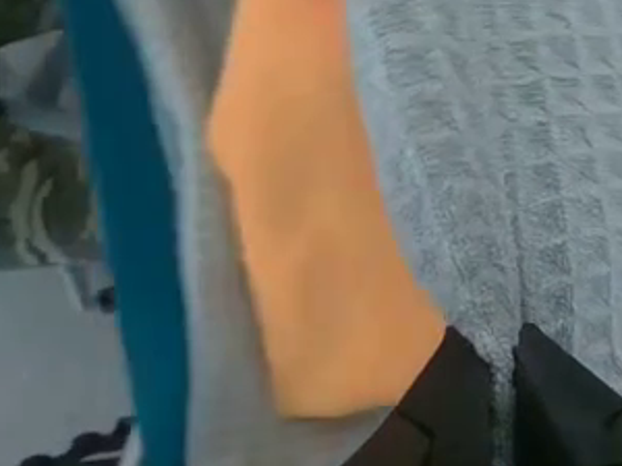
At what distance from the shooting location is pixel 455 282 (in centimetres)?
9.6

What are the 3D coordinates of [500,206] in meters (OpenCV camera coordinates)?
(0.031, -0.004, 0.106)

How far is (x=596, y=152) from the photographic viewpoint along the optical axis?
0.117 metres

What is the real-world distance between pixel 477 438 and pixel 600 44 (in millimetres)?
87

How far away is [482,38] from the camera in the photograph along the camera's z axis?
10.9 cm

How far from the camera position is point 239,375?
0.234 m

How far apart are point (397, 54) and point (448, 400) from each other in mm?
52

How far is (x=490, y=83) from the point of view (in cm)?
10.9

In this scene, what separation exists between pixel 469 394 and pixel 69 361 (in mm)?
1347

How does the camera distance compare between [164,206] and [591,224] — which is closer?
[591,224]

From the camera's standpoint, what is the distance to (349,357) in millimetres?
219

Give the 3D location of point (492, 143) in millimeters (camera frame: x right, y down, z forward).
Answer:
(30, -15, 107)

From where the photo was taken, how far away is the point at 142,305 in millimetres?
244

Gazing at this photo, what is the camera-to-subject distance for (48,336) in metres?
1.344

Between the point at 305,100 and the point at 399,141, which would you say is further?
the point at 305,100

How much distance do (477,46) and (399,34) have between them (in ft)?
0.054

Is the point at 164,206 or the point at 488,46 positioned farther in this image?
the point at 164,206
